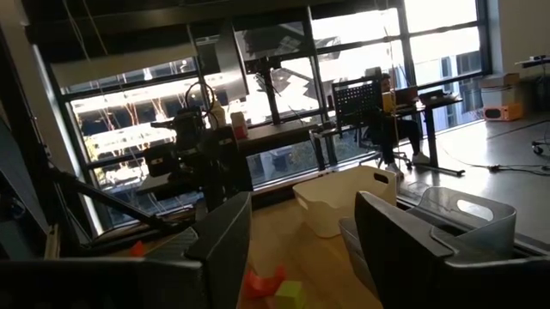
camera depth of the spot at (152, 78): 10.4 ft
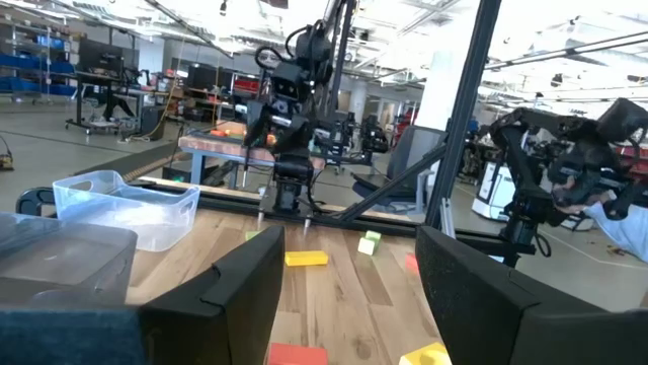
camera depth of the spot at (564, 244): 13.1 ft
